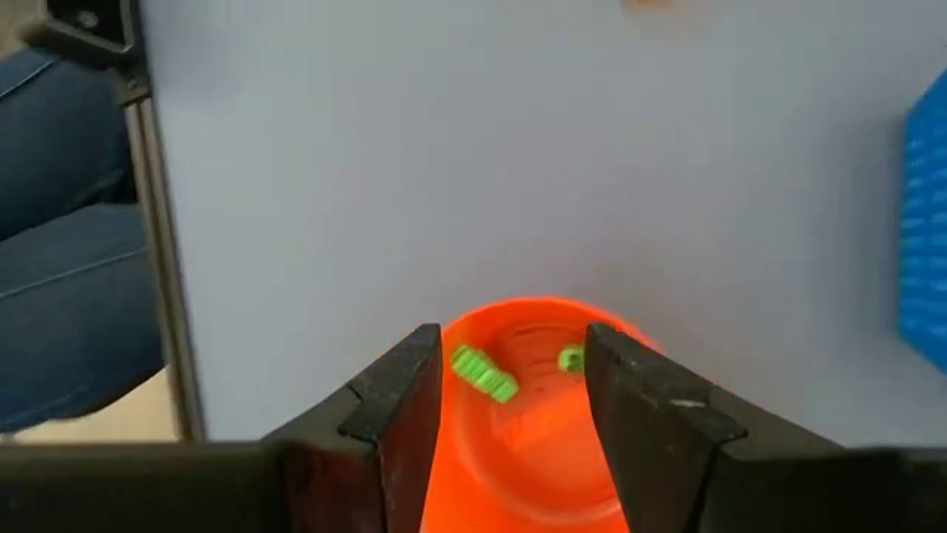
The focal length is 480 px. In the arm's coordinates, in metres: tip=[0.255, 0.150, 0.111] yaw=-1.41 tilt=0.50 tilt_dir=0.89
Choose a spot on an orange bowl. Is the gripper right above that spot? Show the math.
Orange bowl: pixel (521, 478)
Where the gripper would land: (568, 314)
Offset right in the picture ≈ -0.027 m
Offset up in the picture ≈ -0.081 m
Picture right, in the arm's axes = (cos(yaw), sin(yaw)) = (cos(-1.41), sin(-1.41)) = (0.160, -0.987)
Picture up, in the arm's axes = (-sin(yaw), cos(yaw)) = (0.987, 0.160)
Move = offset right × picture right + offset up × picture up = -0.027 × (0.160, -0.987) + (-0.081) × (0.987, 0.160) = (-0.084, 0.014) m
Target = tip + move = (0.255, 0.150) + (-0.084, 0.014) = (0.171, 0.164) m
Distance to move = √((-0.084)² + 0.014²) = 0.085 m
Lined up (within 0.02 m)? 0.085 ≥ 0.02, so no
